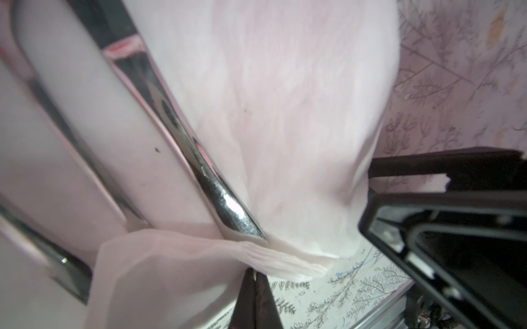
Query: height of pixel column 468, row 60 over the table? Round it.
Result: Its height is 0.00 m.
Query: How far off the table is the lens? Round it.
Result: It's 0.08 m up.
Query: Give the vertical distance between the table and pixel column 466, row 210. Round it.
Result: It's 0.06 m up.
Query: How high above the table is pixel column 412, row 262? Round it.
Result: It's 0.05 m up.
